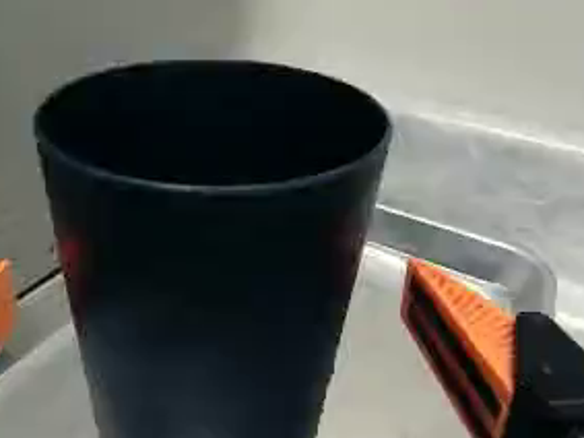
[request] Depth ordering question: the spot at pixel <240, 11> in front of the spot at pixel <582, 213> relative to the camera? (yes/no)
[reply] no
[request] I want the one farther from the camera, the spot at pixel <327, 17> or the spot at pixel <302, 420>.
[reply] the spot at pixel <327, 17>
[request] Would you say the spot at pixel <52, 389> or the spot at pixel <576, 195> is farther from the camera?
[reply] the spot at pixel <576, 195>
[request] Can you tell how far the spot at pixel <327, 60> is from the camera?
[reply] approx. 15.7 inches
